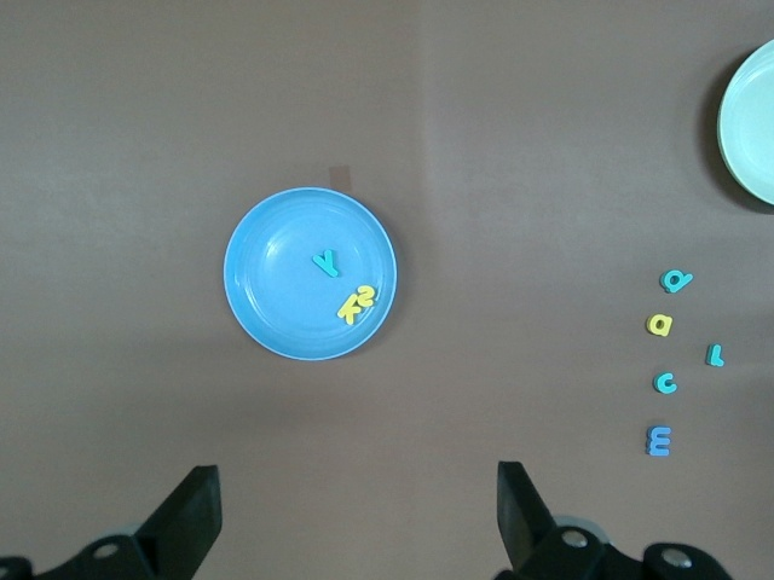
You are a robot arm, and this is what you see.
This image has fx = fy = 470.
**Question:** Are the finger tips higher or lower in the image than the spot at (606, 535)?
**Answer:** higher

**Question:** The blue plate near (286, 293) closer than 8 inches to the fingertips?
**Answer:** no

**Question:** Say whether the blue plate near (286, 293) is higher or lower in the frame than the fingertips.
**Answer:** higher

